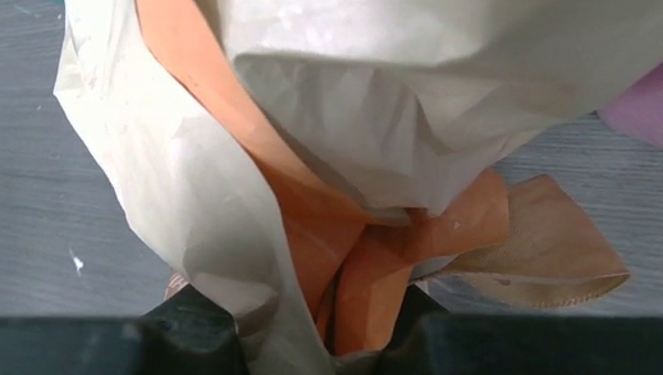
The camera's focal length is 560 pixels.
Of the surface at (115, 76) and the surface at (44, 218), the shallower in depth is the surface at (115, 76).
Looking at the surface at (562, 268) and the surface at (246, 205), the one further back is the surface at (562, 268).
The estimated depth of the surface at (201, 183) from the camera is 8cm.
In this image, the depth of the surface at (195, 119) is roughly 8cm.
Measured in 3D, the distance from the surface at (246, 205) to the surface at (476, 50) is 4cm.
The camera depth at the surface at (476, 50) is 8cm.
